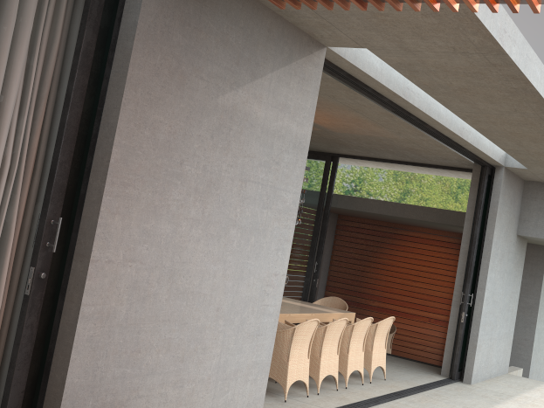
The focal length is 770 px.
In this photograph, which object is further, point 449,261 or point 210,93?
point 449,261

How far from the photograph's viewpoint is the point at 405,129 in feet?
31.8

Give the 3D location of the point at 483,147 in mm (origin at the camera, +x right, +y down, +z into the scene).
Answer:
(2883, -773, 10344)

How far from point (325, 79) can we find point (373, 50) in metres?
1.51

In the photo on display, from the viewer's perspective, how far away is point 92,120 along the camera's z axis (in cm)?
447

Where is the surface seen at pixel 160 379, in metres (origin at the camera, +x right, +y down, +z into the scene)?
(-0.70, 1.10, 4.98)

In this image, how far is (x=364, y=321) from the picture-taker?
9397 mm

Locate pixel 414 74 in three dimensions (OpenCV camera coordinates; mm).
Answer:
(1243, -1129, 6631)

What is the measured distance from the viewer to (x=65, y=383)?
428 centimetres

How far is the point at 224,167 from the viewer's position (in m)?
5.25

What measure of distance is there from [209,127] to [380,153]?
7.84m

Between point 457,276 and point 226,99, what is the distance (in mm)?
7369

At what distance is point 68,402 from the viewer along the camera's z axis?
4.32m

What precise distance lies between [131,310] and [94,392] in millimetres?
495

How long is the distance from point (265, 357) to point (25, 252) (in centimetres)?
230

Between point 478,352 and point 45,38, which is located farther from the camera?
point 478,352

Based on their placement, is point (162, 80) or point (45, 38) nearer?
point (45, 38)

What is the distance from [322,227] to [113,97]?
9634 mm

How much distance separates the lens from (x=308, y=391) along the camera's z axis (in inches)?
343

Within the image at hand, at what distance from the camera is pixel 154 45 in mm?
4482

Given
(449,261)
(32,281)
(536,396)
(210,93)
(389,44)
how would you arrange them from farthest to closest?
(449,261) > (536,396) > (389,44) > (210,93) > (32,281)

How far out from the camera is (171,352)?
5.04 meters

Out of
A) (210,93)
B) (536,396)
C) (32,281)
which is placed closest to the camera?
(32,281)
